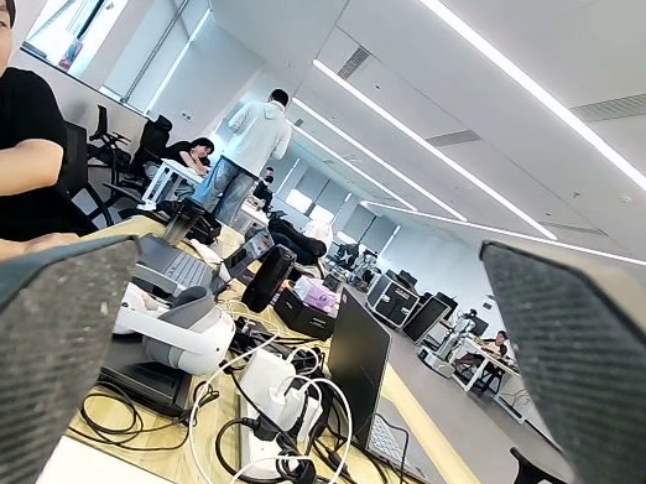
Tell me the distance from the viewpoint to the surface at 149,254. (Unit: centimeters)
106.1 cm
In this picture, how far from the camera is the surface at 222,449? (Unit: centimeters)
51.8 cm
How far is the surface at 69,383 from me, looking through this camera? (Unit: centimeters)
6.4 cm
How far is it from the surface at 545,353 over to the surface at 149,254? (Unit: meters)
1.129 m
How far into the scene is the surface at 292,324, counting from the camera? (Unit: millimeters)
1226 mm
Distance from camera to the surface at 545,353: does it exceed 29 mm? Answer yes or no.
yes
